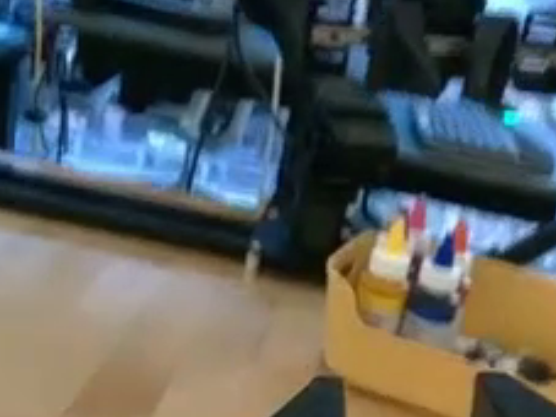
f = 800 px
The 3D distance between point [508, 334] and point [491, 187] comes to 17 inches.
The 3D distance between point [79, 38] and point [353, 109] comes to 21 inches.
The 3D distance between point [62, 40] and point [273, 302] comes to 24 inches.
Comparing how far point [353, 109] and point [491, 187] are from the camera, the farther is point [491, 187].
